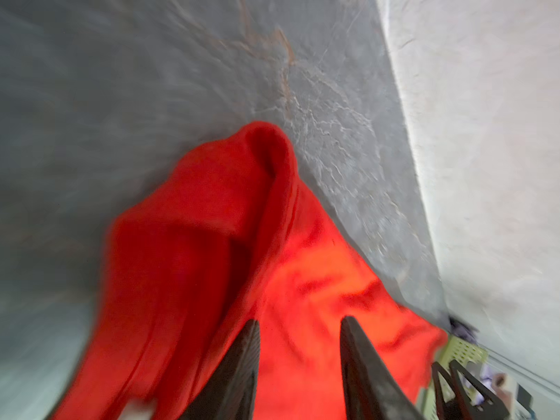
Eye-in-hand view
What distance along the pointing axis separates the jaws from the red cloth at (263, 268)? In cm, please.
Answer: Roughly 2.0 cm
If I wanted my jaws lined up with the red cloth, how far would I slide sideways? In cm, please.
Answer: Left: 1.6 cm
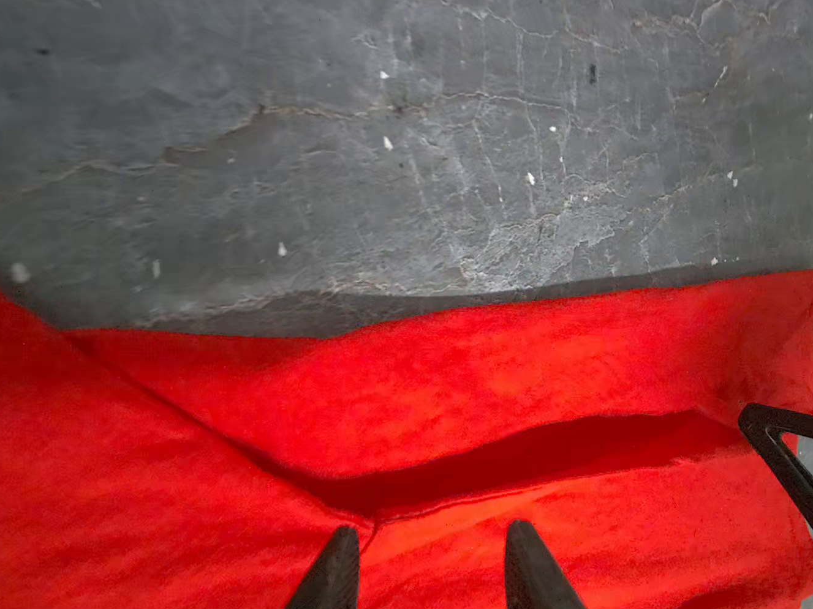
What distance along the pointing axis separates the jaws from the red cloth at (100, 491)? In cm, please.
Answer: Roughly 3.1 cm
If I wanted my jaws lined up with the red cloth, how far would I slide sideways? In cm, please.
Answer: Left: 10.1 cm
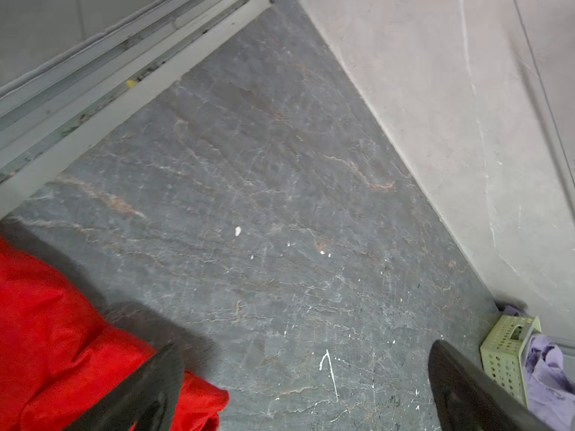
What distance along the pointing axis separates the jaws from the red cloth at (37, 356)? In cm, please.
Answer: Roughly 6.1 cm
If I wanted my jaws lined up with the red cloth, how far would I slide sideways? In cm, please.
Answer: Left: 19.1 cm
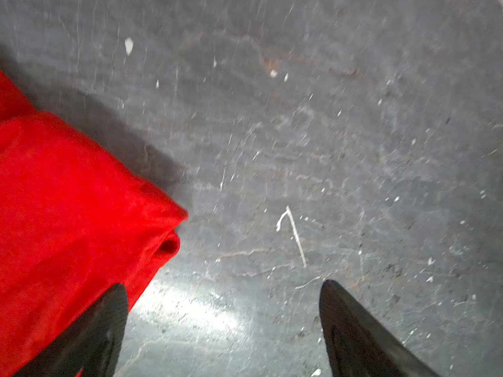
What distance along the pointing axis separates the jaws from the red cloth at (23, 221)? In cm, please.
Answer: Roughly 6.6 cm
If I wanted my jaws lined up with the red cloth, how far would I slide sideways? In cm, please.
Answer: Left: 13.3 cm
